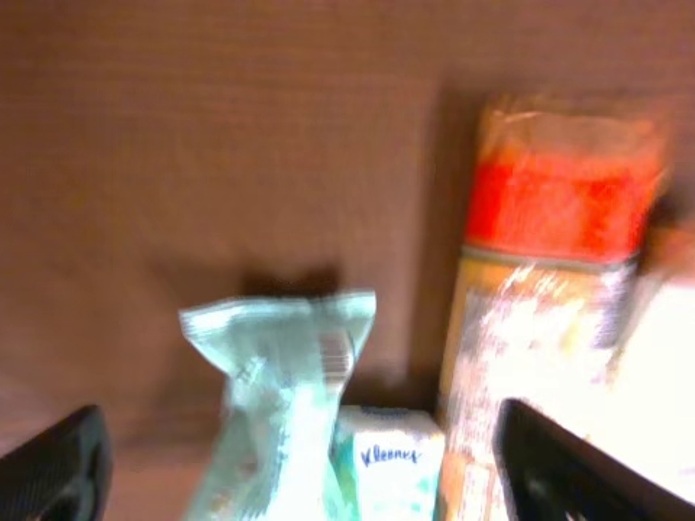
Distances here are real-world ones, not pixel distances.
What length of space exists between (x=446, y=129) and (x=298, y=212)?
85 mm

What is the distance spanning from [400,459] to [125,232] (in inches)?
6.78

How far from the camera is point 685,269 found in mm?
235

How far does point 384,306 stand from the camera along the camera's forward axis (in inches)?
9.87

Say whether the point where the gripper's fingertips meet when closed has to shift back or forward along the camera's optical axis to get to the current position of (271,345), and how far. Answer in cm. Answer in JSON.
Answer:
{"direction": "forward", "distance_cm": 10.4}

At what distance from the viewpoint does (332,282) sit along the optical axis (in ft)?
0.796

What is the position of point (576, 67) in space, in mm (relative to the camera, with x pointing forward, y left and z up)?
(250, -117, 99)

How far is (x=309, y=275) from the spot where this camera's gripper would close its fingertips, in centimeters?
14.7

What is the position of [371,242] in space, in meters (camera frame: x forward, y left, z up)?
(0.243, -0.012, 0.009)

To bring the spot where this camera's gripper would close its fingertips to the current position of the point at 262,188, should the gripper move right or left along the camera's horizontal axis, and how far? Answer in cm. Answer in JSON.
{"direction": "left", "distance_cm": 3.2}

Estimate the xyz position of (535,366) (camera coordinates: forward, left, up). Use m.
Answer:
(0.229, -0.087, -0.050)

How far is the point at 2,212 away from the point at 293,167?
138 millimetres

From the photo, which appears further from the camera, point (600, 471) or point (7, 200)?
point (7, 200)

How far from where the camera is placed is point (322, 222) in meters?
0.236

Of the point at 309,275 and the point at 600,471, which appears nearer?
the point at 600,471

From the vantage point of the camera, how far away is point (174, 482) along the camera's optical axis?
243mm

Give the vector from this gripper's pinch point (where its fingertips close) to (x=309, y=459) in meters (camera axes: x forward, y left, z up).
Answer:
(0.102, 0.007, -0.050)

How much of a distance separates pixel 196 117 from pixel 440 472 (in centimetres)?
21.5

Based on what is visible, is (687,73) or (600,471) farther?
(687,73)

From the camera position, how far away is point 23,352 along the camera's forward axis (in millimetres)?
215

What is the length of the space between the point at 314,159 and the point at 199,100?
0.061 metres

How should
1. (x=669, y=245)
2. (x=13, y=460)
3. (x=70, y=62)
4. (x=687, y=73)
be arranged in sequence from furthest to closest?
(x=687, y=73), (x=669, y=245), (x=70, y=62), (x=13, y=460)

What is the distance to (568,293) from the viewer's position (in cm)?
22.8

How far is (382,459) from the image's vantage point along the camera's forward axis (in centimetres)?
22.7

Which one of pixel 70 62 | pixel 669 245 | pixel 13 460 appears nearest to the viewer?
pixel 13 460

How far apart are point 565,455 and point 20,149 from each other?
0.774 feet

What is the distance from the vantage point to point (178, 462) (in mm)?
241
